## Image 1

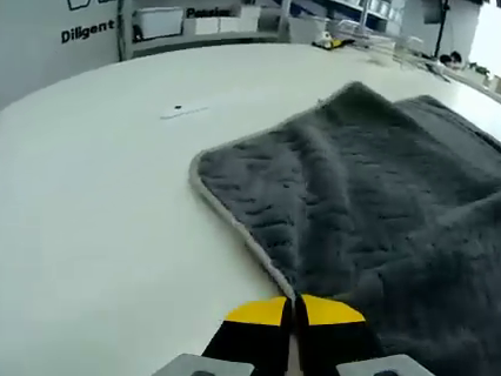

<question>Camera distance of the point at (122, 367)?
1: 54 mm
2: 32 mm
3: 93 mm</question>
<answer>3</answer>
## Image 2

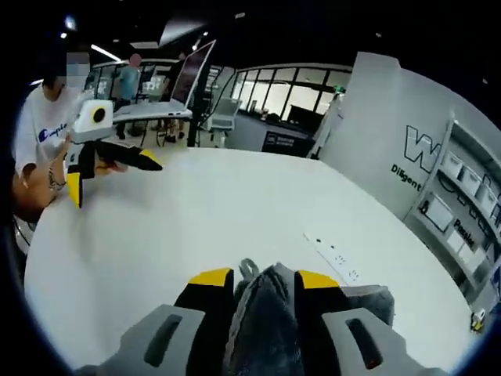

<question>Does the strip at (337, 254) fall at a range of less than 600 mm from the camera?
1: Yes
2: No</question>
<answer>1</answer>
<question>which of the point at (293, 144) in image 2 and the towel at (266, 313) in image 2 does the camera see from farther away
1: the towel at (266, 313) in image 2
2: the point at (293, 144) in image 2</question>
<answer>2</answer>
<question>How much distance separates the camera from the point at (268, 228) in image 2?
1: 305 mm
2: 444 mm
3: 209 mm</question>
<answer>1</answer>
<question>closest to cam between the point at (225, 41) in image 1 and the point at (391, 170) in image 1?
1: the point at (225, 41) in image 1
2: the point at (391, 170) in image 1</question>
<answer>2</answer>
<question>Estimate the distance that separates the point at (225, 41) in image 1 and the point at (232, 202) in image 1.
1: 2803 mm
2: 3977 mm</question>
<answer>1</answer>
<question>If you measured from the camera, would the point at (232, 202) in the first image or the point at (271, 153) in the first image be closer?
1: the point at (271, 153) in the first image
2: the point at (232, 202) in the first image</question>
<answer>2</answer>
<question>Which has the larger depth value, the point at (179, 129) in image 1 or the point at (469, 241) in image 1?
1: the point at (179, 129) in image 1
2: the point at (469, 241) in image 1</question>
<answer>1</answer>
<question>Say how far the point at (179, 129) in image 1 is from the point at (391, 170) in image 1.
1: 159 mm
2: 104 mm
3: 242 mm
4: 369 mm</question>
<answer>3</answer>
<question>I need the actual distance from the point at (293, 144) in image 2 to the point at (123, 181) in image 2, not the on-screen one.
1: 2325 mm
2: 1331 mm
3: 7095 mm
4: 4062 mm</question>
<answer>1</answer>
